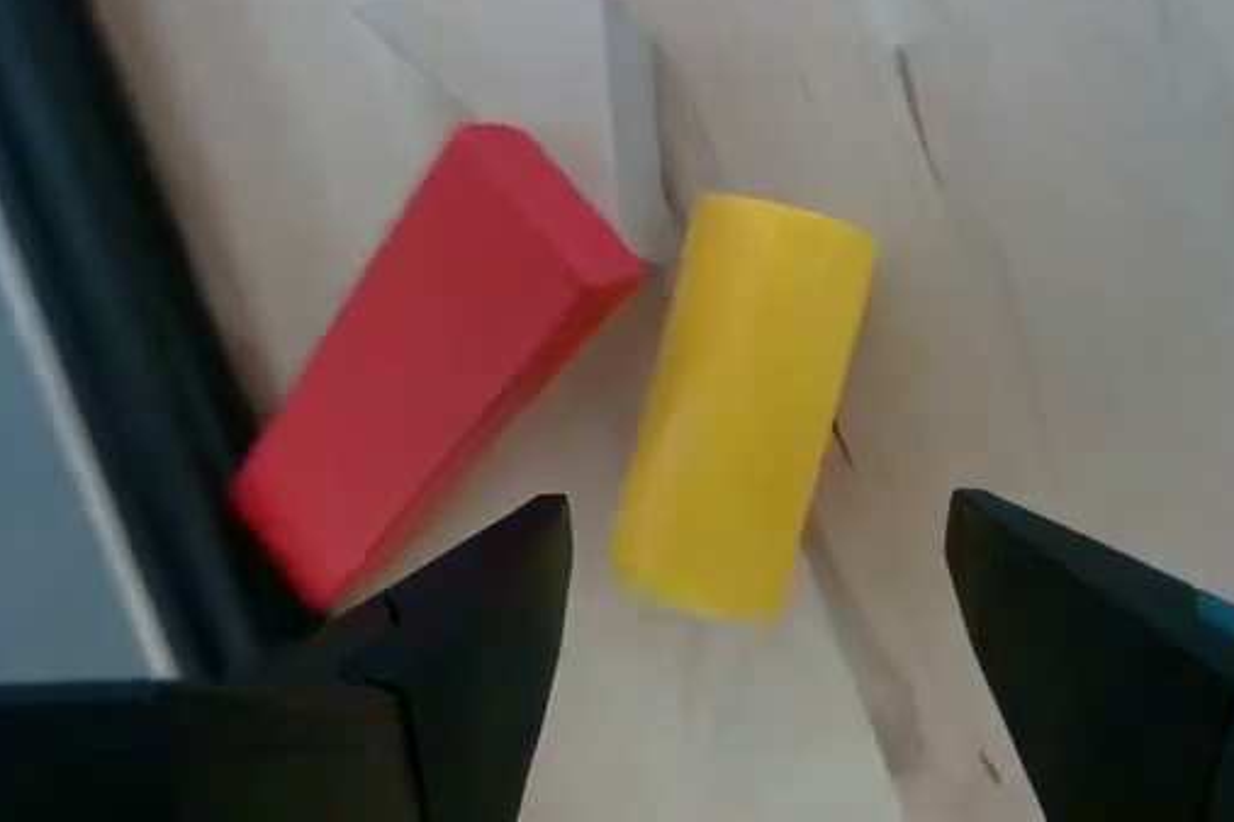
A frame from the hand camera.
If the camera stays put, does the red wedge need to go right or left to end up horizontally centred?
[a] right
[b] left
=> a
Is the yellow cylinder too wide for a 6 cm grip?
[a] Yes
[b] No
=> b
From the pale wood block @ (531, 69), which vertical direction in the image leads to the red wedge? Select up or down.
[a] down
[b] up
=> a
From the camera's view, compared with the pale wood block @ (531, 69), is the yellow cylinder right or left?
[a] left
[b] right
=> b
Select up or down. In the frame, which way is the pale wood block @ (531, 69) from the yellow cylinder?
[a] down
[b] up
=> b
